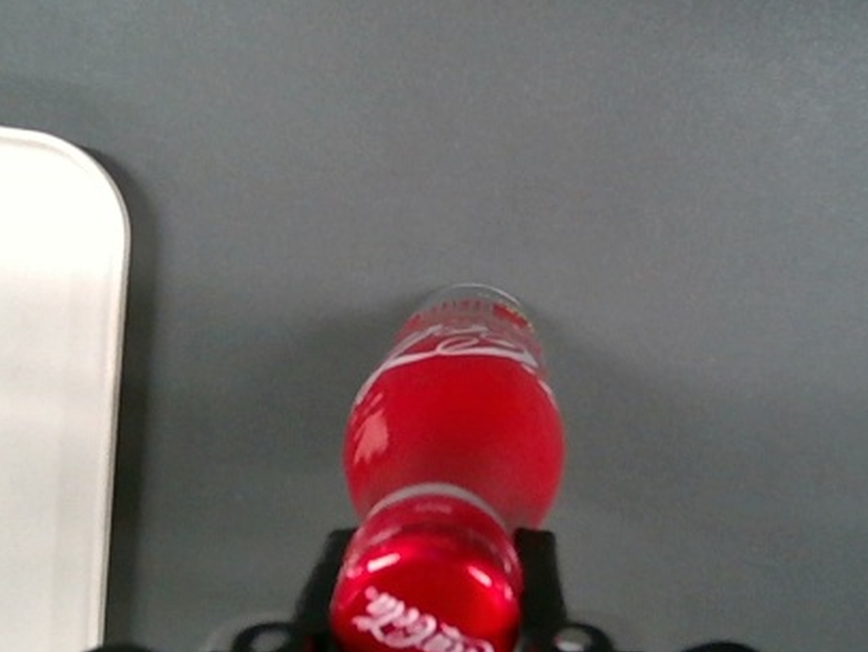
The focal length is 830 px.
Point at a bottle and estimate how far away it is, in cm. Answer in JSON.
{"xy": [456, 430], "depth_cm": 16.4}
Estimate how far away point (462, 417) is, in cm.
16.7
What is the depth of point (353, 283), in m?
0.289
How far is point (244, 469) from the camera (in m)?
0.297
